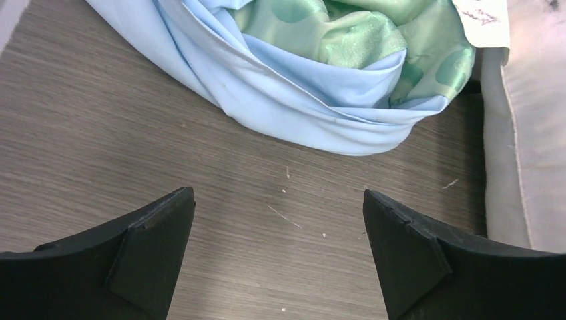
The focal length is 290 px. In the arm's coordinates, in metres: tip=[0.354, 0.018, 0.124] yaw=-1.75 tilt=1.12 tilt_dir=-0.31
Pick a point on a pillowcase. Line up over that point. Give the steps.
Pillowcase: pixel (314, 74)
Where the gripper would land: (246, 209)
Gap right in the picture ≈ 0.041 m
Gap up in the picture ≈ 0.102 m
Picture right, in the arm's axes = (cos(yaw), sin(yaw)) = (cos(-1.75), sin(-1.75)) = (-0.178, -0.984)
Picture up, in the arm's axes = (-sin(yaw), cos(yaw)) = (0.984, -0.178)
Move = gap right × picture right + gap up × picture up = 0.041 × (-0.178, -0.984) + 0.102 × (0.984, -0.178) = (0.093, -0.058) m
Target = tip + move = (0.354, 0.018) + (0.093, -0.058) = (0.447, -0.040) m
Distance to move = √(0.093² + (-0.058)²) = 0.110 m
Lined up to begin with (within 0.02 m)? 0.110 ≥ 0.02, so no
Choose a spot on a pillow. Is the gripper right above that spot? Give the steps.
Pillow: pixel (527, 133)
Where the gripper would land: (246, 209)
Gap right in the picture ≈ 0.220 m
Gap up in the picture ≈ 0.060 m
Picture right, in the arm's axes = (cos(yaw), sin(yaw)) = (cos(-1.75), sin(-1.75)) = (-0.178, -0.984)
Picture up, in the arm's axes = (-sin(yaw), cos(yaw)) = (0.984, -0.178)
Move = gap right × picture right + gap up × picture up = 0.220 × (-0.178, -0.984) + 0.060 × (0.984, -0.178) = (0.020, -0.227) m
Target = tip + move = (0.354, 0.018) + (0.020, -0.227) = (0.374, -0.209) m
Distance to move = √(0.020² + (-0.227)²) = 0.228 m
Lined up (within 0.02 m)? 0.228 ≥ 0.02, so no
